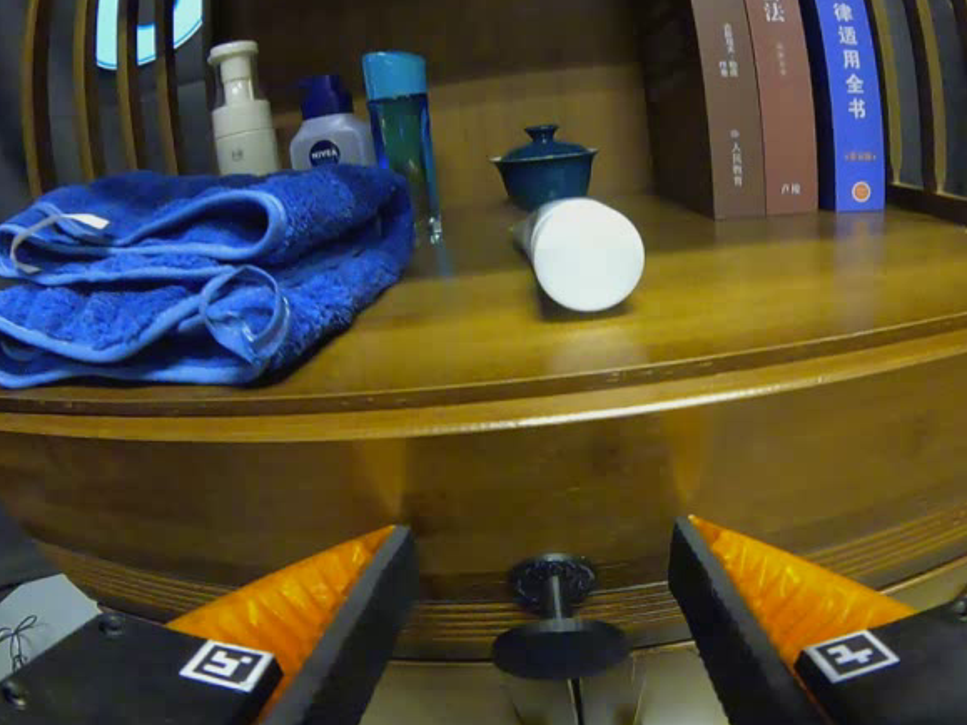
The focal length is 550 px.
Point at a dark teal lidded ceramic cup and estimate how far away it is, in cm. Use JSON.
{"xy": [546, 166], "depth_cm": 34.1}
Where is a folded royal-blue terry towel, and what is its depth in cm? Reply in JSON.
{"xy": [192, 274], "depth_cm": 15.0}
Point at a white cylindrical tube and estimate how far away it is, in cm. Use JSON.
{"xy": [583, 251], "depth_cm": 17.0}
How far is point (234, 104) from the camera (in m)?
0.307
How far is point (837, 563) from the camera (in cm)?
15.0
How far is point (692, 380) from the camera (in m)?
0.137
